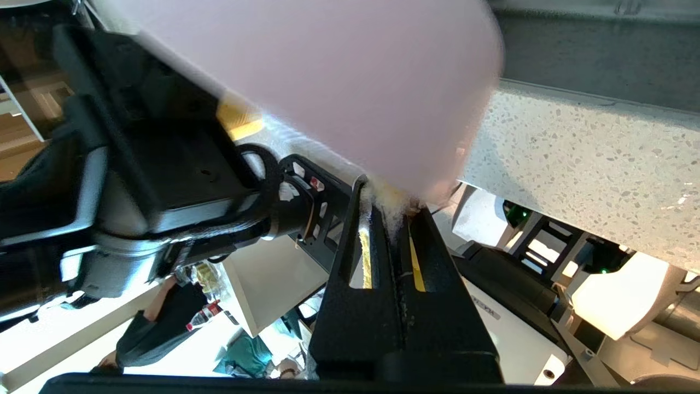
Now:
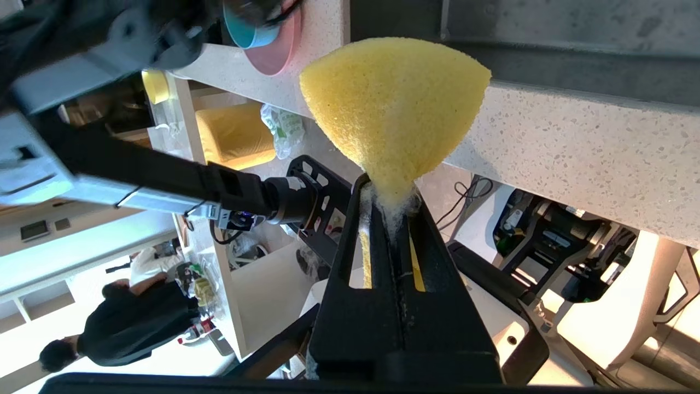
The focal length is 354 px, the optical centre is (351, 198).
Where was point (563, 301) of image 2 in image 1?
[578, 269]
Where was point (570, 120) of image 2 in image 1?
[649, 149]
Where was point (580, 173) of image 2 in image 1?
[657, 215]
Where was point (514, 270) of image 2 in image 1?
[527, 247]
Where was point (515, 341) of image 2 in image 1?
[553, 375]
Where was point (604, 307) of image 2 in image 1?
[623, 280]
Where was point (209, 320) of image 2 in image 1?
[215, 304]
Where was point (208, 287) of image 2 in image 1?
[210, 273]
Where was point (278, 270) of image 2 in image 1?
[280, 245]
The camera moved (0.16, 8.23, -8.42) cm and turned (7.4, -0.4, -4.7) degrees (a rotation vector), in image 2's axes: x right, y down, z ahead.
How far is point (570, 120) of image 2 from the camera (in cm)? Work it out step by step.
In image 1: (649, 149)
Lens distortion: small
Corrected for the turn = (649, 149) rotated by (-7.4, 0.4, 4.7) degrees = (653, 219)
Shift in y = 219 - 120 = 99 px
Pixels from centre = 219 - 198 = 21 px
Depth = (focal length * move down - pixels from centre * move ahead) / shift = (354 * 8.23 - 21 * (-8.42)) / 99 = (2913.42 - (-176.82)) / 99 = 3090.24 / 99 = 31.2 cm
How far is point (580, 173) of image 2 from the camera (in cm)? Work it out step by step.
In image 1: (657, 215)
Lens distortion: small
Corrected for the turn = (657, 215) rotated by (-7.4, 0.4, 4.7) degrees = (663, 288)
Shift in y = 288 - 173 = 115 px
Pixels from centre = 288 - 198 = 90 px
Depth = (focal length * move down - pixels from centre * move ahead) / shift = (354 * 8.23 - 90 * (-8.42)) / 115 = (2913.42 - (-757.8)) / 115 = 3671.22 / 115 = 31.9 cm
